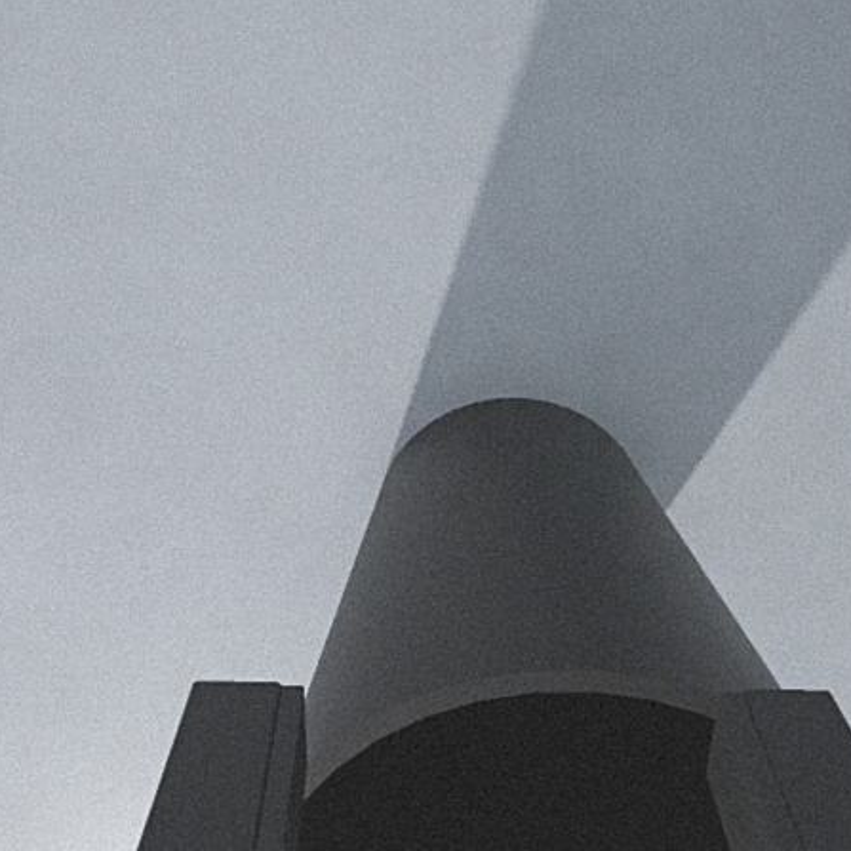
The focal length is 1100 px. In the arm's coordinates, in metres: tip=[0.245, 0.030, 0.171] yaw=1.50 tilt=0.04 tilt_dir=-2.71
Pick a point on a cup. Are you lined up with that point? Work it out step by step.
Cup: pixel (507, 606)
Spot straight below the gripper: (472, 307)
Offset right in the image ≈ 0.003 m
Offset up in the image ≈ -0.010 m
Image right, in the arm's axes = (cos(yaw), sin(yaw)) = (cos(1.50), sin(1.50)) = (0.071, 0.997)
Image up, in the arm's axes = (-sin(yaw), cos(yaw)) = (-0.997, 0.071)
Move = offset right * image right + offset up * image up = 0.003 * (0.071, 0.997) + (-0.010) * (-0.997, 0.071) = (0.010, 0.002) m
New position = tip + move = (0.245, 0.030) + (0.010, 0.002) = (0.255, 0.032) m
Length of the move = sqrt(0.010^2 + 0.002^2) = 0.010 m
Lined up (within 0.02 m)? 0.010 < 0.02, so yes
